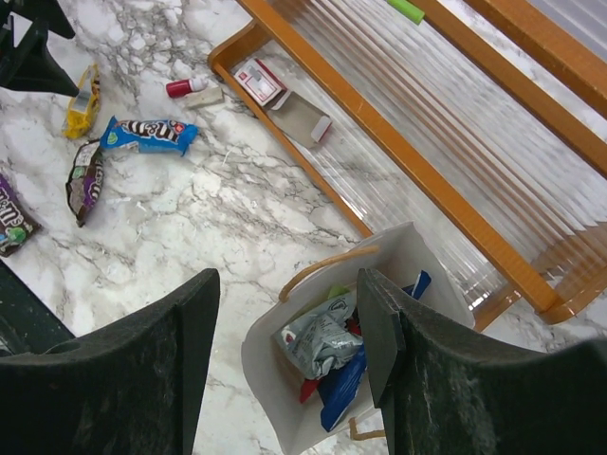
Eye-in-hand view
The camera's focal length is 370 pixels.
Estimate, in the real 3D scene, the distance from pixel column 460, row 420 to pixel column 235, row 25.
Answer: Approximately 62.2 centimetres.
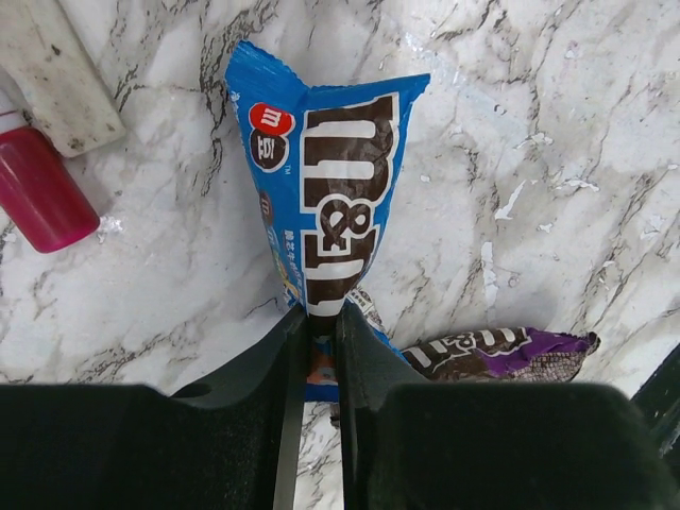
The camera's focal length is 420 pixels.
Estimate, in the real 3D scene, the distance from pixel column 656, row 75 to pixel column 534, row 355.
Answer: Approximately 13.3 centimetres.
